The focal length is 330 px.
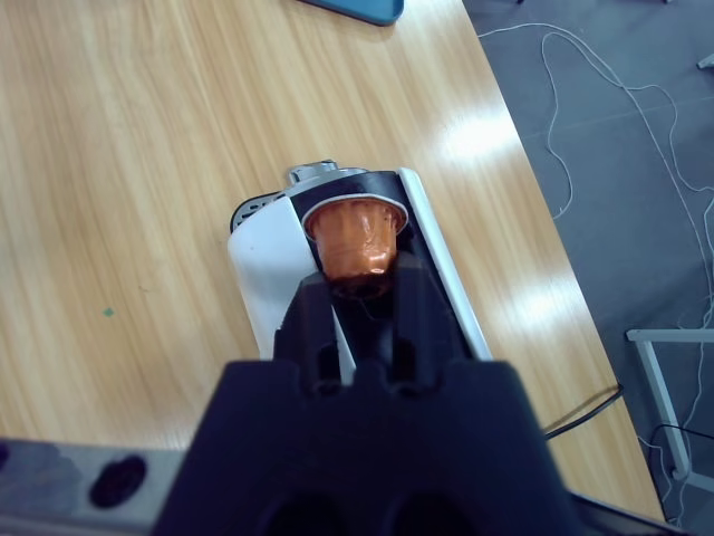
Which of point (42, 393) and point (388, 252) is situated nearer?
point (388, 252)

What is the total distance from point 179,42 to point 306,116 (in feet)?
0.472

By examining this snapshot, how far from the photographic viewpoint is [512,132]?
1.544 feet

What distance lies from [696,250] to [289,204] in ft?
8.505

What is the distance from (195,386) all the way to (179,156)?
0.715ft

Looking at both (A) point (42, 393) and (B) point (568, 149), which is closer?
(A) point (42, 393)

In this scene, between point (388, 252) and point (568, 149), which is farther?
point (568, 149)

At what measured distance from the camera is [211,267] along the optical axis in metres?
0.314

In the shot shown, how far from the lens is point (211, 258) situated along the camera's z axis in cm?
31.6

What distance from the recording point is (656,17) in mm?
2141

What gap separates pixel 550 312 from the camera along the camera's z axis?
44.3cm

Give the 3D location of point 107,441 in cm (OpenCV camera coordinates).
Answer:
(-21.2, 13.0, 26.8)

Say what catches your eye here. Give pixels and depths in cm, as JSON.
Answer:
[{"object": "orange metallic coffee capsule", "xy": [354, 237], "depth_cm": 11.0}]

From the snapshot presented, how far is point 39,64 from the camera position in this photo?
0.289 meters

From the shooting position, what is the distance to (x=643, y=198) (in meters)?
1.758

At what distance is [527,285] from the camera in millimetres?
437

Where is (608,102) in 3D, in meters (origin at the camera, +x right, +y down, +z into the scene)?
(1.327, -0.992, 1.785)

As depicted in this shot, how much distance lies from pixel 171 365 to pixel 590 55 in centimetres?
246.3
